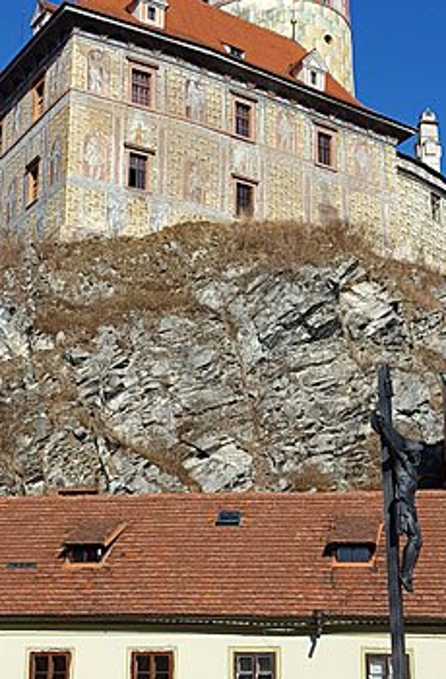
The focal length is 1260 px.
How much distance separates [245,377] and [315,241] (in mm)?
8336

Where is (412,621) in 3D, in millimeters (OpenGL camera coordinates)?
(3711, -5533, -24917)

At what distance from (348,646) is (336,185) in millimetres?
34378

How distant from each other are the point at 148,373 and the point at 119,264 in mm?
5329

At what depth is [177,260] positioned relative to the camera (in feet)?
156

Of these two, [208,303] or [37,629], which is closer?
[37,629]

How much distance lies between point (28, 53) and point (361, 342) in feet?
61.9

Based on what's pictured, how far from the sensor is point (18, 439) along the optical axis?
39.7 metres

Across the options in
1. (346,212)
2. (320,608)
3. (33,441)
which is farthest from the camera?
(346,212)

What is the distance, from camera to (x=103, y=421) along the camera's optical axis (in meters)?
41.4

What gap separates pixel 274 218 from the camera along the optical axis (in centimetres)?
5370

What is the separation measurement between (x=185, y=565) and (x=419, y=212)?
3622 centimetres

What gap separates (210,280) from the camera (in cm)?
4714

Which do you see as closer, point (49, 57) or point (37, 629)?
point (37, 629)

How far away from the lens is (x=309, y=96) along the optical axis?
185 ft

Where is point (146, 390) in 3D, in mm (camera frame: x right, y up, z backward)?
(-2603, -1735, -42676)

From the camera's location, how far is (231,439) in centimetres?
4174

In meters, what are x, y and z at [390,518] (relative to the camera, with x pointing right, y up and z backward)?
(1.85, -1.97, -13.95)

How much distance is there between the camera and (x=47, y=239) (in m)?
48.2

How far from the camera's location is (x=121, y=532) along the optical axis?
28.2 m

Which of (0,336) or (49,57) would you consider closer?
(0,336)

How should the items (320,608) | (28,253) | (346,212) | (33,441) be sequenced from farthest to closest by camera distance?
1. (346,212)
2. (28,253)
3. (33,441)
4. (320,608)

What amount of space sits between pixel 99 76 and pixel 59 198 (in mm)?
5617
